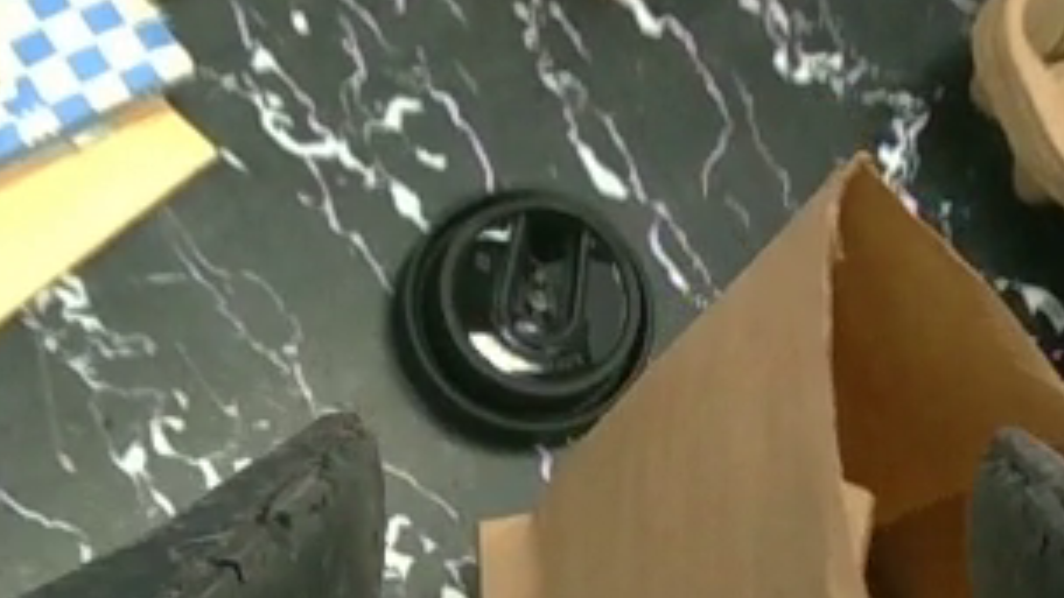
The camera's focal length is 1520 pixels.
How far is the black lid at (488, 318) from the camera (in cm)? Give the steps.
Physical size: about 8.5 cm
Endpoints: (397, 318), (649, 318)
Apparent size = 649 - 397 = 252 px
Distance from the camera = focal length * physical size / apparent size = 1520 * 8.5 / 252 = 51.3 cm
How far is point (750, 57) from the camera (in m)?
0.612
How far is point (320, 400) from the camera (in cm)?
50.3
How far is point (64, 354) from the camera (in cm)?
47.8
